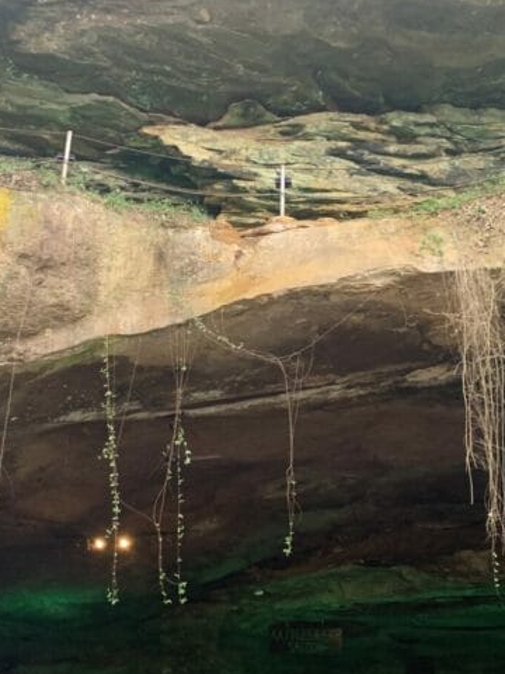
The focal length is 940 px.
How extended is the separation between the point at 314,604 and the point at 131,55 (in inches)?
328

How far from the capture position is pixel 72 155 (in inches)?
479

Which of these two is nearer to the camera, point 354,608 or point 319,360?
point 319,360

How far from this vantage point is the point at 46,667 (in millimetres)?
15140

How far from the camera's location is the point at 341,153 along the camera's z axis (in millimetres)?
11624

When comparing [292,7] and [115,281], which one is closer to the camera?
[115,281]

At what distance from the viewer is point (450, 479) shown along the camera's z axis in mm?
11686

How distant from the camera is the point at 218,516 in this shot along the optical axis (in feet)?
40.2

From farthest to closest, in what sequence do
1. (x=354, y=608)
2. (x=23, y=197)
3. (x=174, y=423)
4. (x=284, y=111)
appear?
(x=354, y=608), (x=284, y=111), (x=174, y=423), (x=23, y=197)

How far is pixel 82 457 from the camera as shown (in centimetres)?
1070

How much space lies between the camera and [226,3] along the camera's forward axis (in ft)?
35.9

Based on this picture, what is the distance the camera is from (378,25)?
36.5 ft

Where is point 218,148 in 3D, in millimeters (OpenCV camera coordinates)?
(-434, -2373, 11666)

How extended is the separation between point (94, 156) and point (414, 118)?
419 centimetres

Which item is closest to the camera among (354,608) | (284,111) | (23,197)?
(23,197)

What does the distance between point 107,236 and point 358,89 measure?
4.73m

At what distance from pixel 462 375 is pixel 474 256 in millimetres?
1333

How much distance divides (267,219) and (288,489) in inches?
136

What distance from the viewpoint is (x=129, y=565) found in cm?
1342

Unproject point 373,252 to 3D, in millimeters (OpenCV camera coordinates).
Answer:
(1082, -764, 8386)

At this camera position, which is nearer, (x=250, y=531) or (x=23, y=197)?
(x=23, y=197)

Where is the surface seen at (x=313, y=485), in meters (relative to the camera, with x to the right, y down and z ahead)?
(0.74, 1.74, 11.69)

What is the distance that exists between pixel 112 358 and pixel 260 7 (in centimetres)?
480
